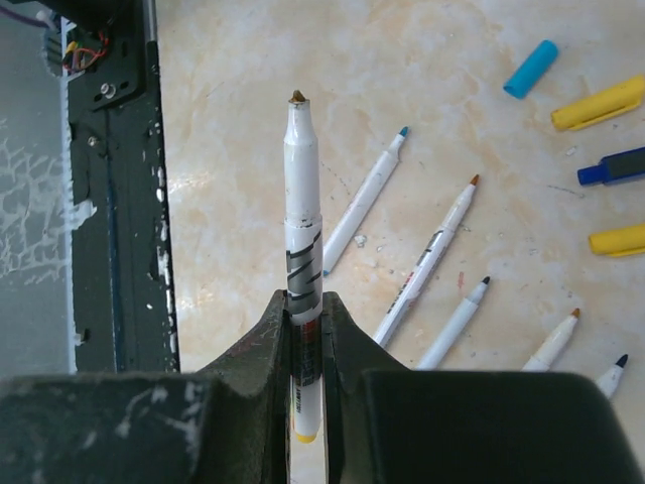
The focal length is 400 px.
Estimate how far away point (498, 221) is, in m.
0.23
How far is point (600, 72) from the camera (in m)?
0.21
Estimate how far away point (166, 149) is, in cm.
34.3
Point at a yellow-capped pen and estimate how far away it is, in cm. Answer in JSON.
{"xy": [621, 98], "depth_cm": 19.8}
